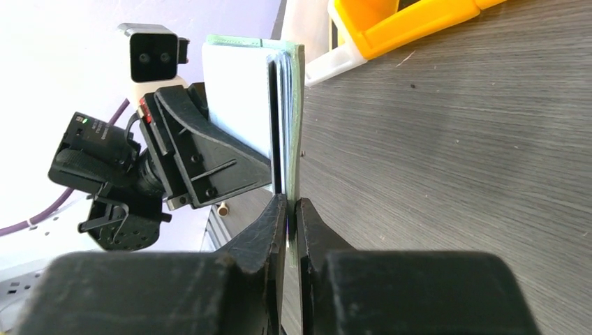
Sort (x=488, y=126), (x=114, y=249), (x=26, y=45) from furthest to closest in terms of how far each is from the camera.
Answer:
(x=26, y=45) → (x=114, y=249) → (x=488, y=126)

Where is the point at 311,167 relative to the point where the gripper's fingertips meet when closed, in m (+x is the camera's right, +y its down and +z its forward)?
(0.022, -0.019, 0.281)

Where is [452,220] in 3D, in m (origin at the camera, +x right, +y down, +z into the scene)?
(0.124, 0.041, 0.240)

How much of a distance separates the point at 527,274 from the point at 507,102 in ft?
0.39

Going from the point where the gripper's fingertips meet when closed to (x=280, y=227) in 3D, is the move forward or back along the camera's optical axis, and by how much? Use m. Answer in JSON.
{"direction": "back", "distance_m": 0.044}

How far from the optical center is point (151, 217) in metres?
0.32

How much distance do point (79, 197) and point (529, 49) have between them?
0.44m

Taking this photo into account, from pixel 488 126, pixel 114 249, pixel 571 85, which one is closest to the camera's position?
pixel 571 85

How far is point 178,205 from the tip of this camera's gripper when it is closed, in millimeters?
130

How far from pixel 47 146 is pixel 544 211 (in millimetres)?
780

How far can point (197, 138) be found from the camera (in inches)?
9.34

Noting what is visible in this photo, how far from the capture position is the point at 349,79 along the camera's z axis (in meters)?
0.39

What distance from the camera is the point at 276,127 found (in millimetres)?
134

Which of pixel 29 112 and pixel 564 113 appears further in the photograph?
pixel 29 112

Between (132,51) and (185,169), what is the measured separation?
10.3 cm

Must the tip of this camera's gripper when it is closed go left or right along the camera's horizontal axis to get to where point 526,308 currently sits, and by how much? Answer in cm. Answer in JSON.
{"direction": "right", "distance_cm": 2.7}

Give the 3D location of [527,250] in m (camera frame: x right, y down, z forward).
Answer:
(0.149, 0.053, 0.193)

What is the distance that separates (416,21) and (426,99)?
6.8 centimetres

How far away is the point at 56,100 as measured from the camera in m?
0.59

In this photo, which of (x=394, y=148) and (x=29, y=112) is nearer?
(x=394, y=148)

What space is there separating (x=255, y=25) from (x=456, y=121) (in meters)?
0.60

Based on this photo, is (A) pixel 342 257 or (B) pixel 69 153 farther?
(B) pixel 69 153

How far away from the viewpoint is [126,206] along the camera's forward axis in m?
0.31

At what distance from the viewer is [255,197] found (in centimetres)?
58.1

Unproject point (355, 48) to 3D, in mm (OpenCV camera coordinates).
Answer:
(61, -127, 318)

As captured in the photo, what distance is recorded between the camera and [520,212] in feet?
0.66

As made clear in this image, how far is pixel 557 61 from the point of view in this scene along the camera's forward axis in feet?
0.65
